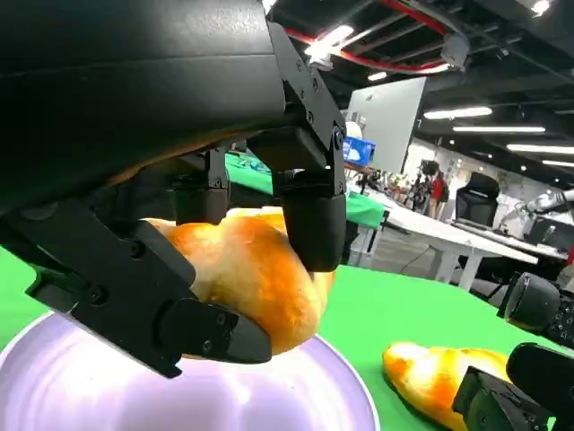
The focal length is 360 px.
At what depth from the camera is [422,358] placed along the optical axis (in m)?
0.256

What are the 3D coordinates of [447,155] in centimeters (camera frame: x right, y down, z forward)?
(246.0, -96.5, 555.2)

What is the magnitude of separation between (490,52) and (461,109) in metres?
0.913

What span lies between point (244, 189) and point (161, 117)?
821 mm

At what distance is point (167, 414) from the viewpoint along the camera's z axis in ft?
0.611

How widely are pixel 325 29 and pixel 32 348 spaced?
6805mm

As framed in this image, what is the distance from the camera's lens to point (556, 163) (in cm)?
555.8

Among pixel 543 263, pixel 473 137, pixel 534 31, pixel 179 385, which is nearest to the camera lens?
pixel 179 385

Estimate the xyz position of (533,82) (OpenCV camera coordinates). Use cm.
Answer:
(317.4, -177.8, 459.4)

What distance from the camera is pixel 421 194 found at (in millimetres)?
5487

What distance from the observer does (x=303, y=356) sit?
0.854 ft

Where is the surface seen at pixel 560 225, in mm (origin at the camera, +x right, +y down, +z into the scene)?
(1769, 60, 2303)

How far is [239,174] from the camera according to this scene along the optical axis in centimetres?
87.6

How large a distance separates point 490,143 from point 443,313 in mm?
6125

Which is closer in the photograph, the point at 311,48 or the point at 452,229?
the point at 452,229

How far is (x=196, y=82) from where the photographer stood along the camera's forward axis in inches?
2.69

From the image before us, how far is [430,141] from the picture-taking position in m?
5.813

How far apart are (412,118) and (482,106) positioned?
5.253 m

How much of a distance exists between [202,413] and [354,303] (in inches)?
10.83

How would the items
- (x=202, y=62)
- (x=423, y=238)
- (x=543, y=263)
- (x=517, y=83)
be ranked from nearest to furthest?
1. (x=202, y=62)
2. (x=423, y=238)
3. (x=543, y=263)
4. (x=517, y=83)

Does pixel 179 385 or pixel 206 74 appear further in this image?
pixel 179 385

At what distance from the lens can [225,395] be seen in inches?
8.34

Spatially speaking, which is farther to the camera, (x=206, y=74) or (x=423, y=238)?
(x=423, y=238)
